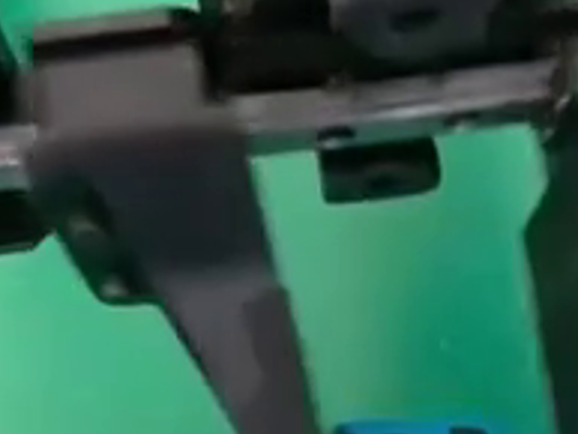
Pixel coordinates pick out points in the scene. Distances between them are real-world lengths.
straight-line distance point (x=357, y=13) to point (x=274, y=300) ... 4.1 cm.
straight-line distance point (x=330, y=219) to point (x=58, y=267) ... 7.6 cm.
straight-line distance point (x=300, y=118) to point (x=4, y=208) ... 5.9 cm.
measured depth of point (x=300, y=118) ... 14.9 cm.
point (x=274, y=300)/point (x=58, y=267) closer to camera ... Point (x=274, y=300).
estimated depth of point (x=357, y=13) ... 13.5 cm.
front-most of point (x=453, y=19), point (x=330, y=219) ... Point (x=453, y=19).
